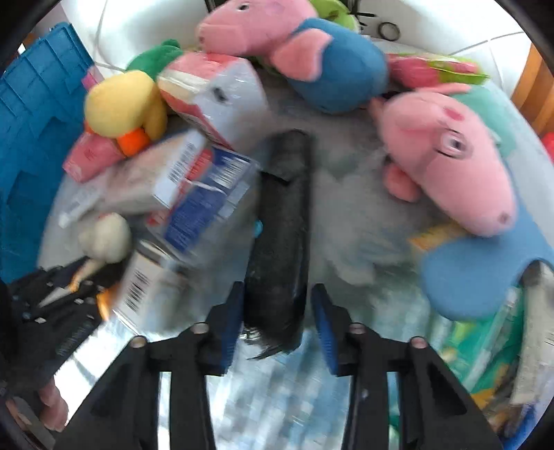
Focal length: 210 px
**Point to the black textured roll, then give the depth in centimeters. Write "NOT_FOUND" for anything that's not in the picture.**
x=280, y=242, 11 centimeters

